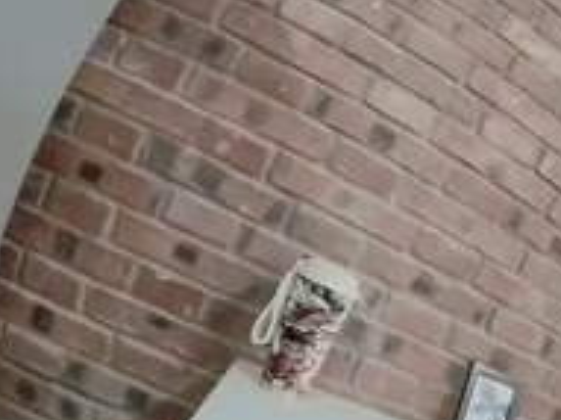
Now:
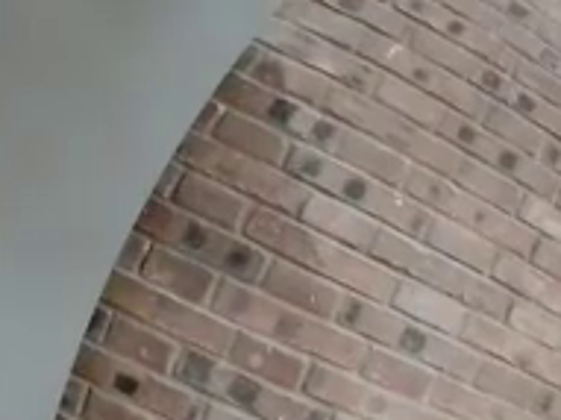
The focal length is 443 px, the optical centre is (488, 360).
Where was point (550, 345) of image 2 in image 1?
[522, 161]
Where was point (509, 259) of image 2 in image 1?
[484, 72]
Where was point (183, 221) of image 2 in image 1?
[161, 14]
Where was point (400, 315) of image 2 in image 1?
[371, 112]
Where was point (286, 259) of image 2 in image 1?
[259, 50]
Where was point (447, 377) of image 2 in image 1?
[416, 179]
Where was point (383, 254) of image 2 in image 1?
[357, 51]
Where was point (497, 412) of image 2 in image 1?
[466, 222]
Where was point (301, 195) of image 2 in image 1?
out of view
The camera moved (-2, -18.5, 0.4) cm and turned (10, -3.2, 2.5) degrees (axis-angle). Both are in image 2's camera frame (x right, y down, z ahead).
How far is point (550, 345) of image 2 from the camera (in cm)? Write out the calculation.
Same point in image 1: (522, 161)
Lens distortion: too large to triangulate
Estimated depth ≈ 74.7 cm
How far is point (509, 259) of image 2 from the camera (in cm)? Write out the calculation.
Same point in image 1: (484, 72)
Lens distortion: too large to triangulate
Estimated depth ≈ 71.3 cm
